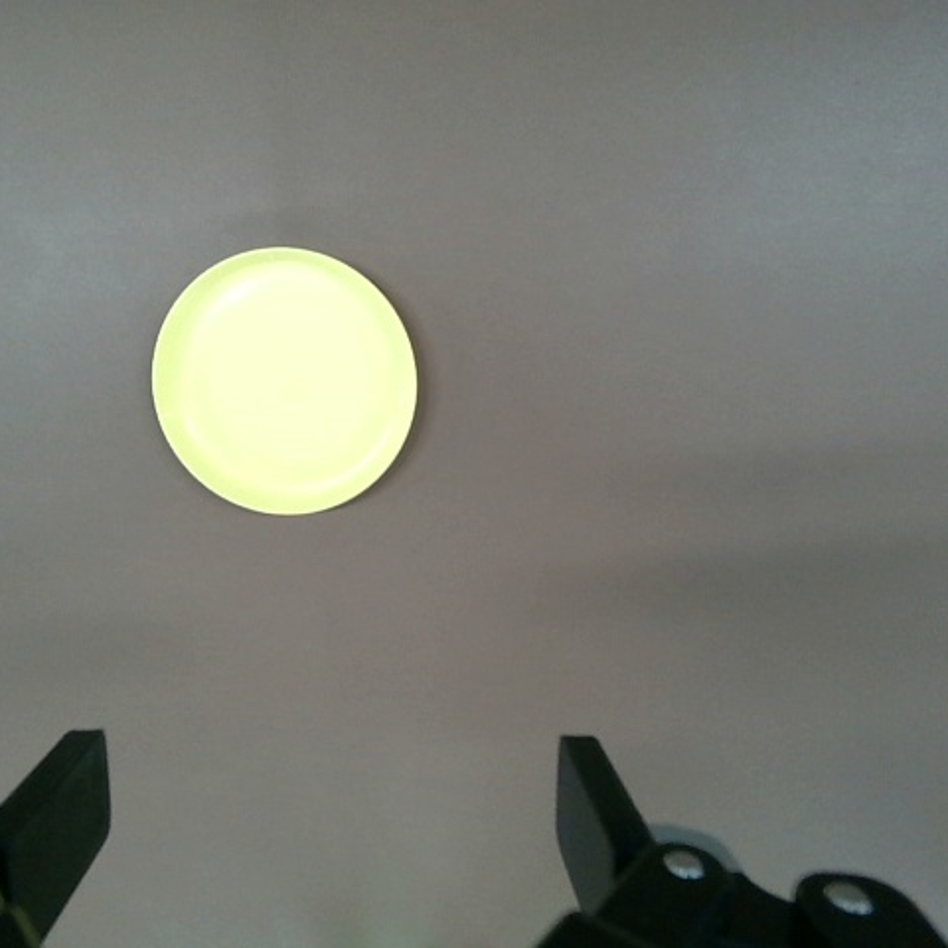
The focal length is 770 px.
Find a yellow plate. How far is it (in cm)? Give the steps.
Pixel: (283, 380)
Endpoints: (189, 286), (378, 474)
Apparent size = √((378 − 189)² + (474 − 286)²) = 267 px
True size ≈ 18.5 cm
Distance = focal length × true size ÷ apparent size = 770 × 18.5 ÷ 267 = 53.4 cm
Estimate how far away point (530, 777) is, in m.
0.603
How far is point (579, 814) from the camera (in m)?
0.129
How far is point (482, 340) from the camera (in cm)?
53.8
